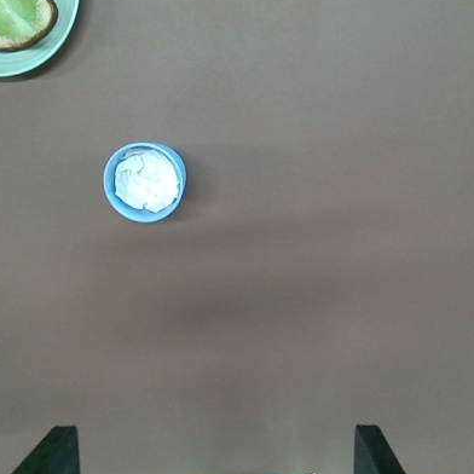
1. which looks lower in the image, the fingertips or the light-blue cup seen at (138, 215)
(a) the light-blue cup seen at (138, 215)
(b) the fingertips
b
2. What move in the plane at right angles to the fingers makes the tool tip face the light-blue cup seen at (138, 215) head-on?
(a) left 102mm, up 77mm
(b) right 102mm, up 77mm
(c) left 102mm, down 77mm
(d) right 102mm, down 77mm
a
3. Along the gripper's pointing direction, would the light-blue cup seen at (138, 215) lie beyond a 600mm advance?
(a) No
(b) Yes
a
